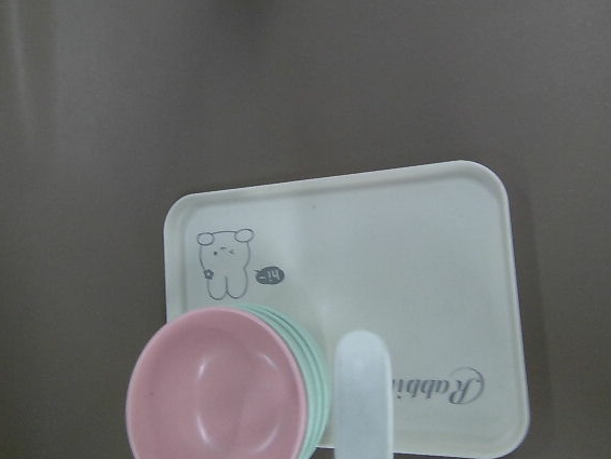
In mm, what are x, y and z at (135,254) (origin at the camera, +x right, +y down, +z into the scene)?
(-170, 25, 505)

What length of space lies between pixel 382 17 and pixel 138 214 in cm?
29.7

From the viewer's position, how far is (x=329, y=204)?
0.43 metres

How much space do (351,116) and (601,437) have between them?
0.31 metres

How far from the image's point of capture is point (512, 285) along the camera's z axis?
0.37m

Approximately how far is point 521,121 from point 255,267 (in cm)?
25.1

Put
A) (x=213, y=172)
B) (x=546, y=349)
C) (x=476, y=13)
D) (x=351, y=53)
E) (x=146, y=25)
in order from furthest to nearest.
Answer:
(x=146, y=25), (x=213, y=172), (x=351, y=53), (x=476, y=13), (x=546, y=349)

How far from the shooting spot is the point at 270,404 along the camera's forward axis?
0.39m

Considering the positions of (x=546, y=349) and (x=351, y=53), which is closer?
(x=546, y=349)

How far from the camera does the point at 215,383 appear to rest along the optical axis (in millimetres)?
404

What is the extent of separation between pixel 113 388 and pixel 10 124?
327 millimetres

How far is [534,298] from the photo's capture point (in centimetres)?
36.4

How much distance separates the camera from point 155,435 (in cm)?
36.7

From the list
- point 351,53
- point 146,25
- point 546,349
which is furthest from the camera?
point 146,25

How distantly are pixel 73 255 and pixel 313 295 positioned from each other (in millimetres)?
275

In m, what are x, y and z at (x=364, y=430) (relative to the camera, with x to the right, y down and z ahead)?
(0.017, 0.058, 0.144)

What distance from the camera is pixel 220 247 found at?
0.47 metres

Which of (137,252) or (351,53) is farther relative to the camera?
(137,252)

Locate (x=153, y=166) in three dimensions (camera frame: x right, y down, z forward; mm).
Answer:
(-151, -62, 503)

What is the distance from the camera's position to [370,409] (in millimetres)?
144

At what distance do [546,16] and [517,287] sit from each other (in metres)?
0.21

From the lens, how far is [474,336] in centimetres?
37.6

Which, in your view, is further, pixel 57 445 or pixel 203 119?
pixel 57 445
